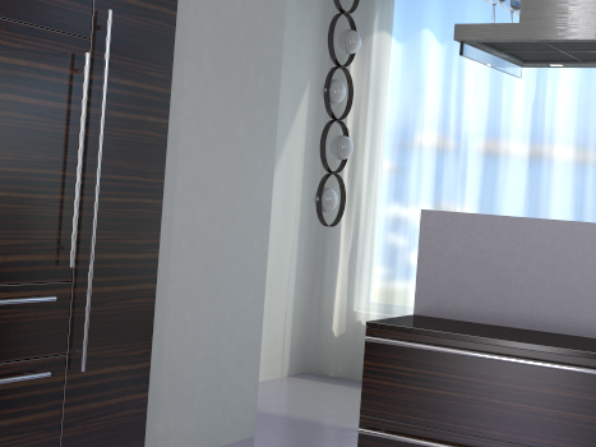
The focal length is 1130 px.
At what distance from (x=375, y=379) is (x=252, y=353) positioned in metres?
1.75

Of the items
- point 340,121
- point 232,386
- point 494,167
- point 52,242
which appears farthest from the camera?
point 494,167

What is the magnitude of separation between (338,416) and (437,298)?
2298mm

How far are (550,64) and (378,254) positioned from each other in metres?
2.95

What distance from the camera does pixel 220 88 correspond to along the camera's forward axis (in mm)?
5595

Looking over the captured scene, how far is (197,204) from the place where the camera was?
5497 mm

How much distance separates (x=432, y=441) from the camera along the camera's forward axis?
14.1 ft

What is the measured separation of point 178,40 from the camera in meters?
5.24

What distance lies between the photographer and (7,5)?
13.6 feet

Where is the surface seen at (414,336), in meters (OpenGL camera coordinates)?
(0.44, -0.43, -4.34)

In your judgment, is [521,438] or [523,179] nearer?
[521,438]

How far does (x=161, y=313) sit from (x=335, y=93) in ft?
7.54

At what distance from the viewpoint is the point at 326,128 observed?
23.2 feet

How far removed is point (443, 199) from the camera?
7.93 m

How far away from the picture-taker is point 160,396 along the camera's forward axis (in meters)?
5.35

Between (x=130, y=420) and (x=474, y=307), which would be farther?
(x=130, y=420)

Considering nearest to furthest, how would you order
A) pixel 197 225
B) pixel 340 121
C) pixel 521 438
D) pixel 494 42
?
pixel 521 438 → pixel 494 42 → pixel 197 225 → pixel 340 121

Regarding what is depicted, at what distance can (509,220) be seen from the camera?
466cm

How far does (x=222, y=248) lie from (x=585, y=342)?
6.76ft

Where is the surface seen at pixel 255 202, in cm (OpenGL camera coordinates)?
(-22, 11, -599)

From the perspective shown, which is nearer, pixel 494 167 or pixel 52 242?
pixel 52 242

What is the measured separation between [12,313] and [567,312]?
2.17 metres

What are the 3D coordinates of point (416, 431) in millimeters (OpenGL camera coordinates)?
(444, -778, -4334)
